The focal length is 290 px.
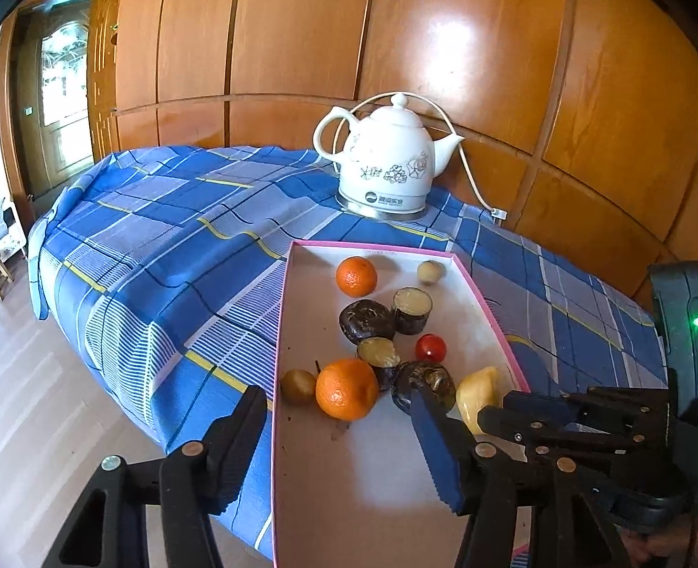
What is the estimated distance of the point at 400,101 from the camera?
15.08 inches

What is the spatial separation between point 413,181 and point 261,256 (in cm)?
24.5

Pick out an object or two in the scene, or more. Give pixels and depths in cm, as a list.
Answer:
- pink-rimmed tray (356,506): 13.8 cm

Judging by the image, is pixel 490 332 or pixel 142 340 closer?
pixel 142 340

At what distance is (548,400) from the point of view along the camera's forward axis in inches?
5.88

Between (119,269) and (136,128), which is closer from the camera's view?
(119,269)

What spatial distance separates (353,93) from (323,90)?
72 mm

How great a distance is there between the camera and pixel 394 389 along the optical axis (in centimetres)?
19.0

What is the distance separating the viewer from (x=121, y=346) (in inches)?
7.92

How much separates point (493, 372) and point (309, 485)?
5.72 inches

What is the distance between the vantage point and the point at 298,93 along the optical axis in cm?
58.1

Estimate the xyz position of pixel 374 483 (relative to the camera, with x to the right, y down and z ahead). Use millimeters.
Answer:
(17, 122, 151)

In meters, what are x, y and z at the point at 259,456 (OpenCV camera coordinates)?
(-0.058, 0.111, 0.160)

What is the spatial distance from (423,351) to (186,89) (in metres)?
0.974

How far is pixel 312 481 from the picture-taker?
0.148 m

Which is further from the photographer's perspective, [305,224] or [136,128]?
[136,128]

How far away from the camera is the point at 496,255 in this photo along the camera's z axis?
1.340ft

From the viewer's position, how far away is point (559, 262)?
467 millimetres
